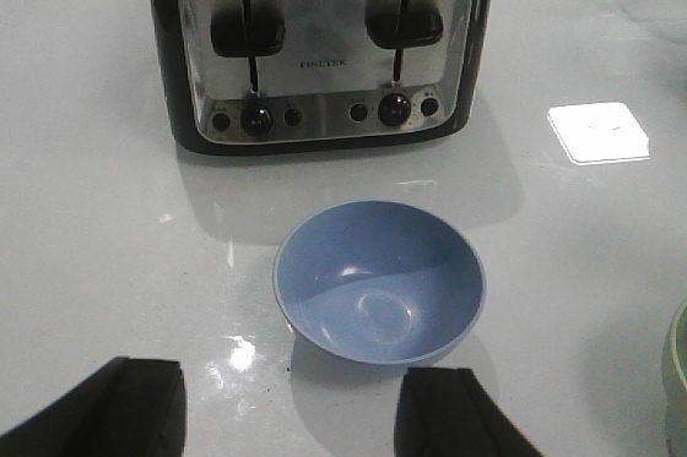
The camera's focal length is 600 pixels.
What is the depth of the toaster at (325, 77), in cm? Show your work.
True span ~ 25.4 cm
Edge pixels: (162, 77), (475, 77)
Apparent span = 475 - 162 = 313 px
Distance from the camera = focal length * true span / apparent span = 600 * 25.4 / 313 = 48.7 cm
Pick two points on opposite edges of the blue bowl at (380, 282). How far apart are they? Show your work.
True span ~ 13.3 cm
Edge pixels: (275, 283), (483, 283)
Apparent span = 483 - 275 = 208 px
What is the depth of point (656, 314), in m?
0.43
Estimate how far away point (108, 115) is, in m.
0.59
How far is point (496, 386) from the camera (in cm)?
39.8
